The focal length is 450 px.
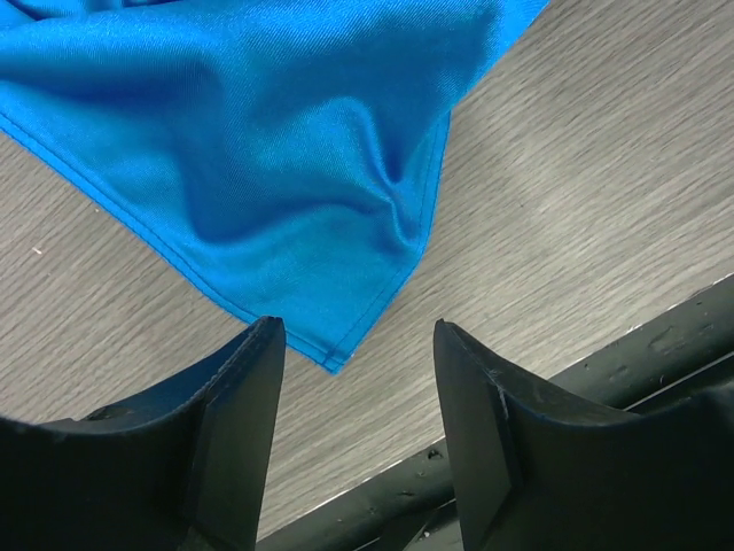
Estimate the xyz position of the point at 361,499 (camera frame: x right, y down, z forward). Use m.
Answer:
(-0.003, 0.111, 0.224)

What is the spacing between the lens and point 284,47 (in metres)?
0.129

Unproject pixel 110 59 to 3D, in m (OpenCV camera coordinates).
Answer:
(-0.080, -0.068, 0.139)

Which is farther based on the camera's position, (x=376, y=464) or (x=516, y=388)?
(x=376, y=464)

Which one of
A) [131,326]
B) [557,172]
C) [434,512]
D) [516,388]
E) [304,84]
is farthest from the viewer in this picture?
[434,512]

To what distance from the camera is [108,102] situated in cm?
15.8

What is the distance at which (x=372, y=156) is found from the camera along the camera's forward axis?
0.516ft

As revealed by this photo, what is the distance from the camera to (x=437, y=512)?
0.743 feet

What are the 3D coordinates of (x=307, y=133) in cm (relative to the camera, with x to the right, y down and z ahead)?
(-2.0, -4.8, 15.1)

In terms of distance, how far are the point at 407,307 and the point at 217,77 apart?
110 mm

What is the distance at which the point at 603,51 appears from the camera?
15.9cm

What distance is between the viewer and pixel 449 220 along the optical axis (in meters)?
0.179

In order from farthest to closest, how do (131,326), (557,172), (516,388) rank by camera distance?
1. (131,326)
2. (557,172)
3. (516,388)

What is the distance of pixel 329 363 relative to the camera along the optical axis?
197mm

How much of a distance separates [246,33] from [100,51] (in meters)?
0.049

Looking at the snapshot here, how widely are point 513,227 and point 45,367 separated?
0.724ft

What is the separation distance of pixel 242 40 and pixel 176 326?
0.408 ft

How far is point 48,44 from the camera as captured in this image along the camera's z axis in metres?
0.138

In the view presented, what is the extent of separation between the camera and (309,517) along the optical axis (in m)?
0.227

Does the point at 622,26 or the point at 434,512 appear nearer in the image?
the point at 622,26

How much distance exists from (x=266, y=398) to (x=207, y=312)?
0.246ft

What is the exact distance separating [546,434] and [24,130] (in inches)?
8.28

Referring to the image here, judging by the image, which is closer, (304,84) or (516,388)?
(516,388)
